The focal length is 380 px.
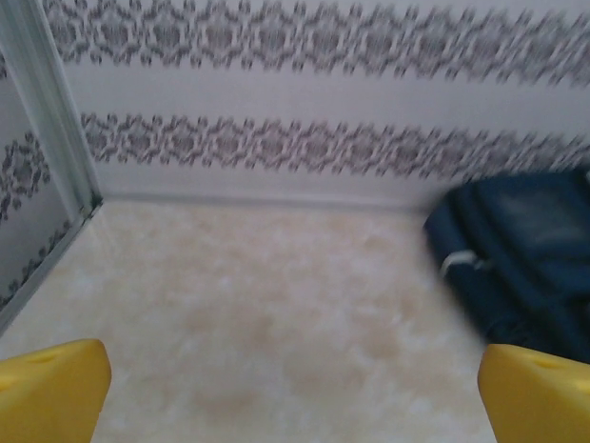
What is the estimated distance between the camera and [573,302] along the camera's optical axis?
1.067 ft

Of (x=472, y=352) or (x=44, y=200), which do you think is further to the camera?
(x=44, y=200)

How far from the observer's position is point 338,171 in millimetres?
511

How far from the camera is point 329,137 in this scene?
0.483m

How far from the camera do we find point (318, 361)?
1.083 feet

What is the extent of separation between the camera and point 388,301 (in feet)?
1.265

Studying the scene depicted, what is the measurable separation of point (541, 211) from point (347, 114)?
24.7cm

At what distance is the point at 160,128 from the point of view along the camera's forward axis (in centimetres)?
48.4

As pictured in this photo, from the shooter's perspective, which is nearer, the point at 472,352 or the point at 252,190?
the point at 472,352

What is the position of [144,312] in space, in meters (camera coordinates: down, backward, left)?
(0.090, -0.367, 0.150)

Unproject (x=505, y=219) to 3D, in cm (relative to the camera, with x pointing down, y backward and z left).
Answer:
(-0.2, -39.6, -22.3)

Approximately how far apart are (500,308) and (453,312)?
49 mm

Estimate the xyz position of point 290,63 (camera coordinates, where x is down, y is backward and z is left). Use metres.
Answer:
(-0.182, -0.432, 0.005)

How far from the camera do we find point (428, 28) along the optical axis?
0.404 m

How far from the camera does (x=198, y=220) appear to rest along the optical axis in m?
0.484

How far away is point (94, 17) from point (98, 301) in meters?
0.309

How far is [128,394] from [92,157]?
0.343 meters

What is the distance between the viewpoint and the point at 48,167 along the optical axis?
47.1cm

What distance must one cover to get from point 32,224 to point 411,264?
45.4 centimetres

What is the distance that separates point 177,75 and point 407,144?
0.297 metres
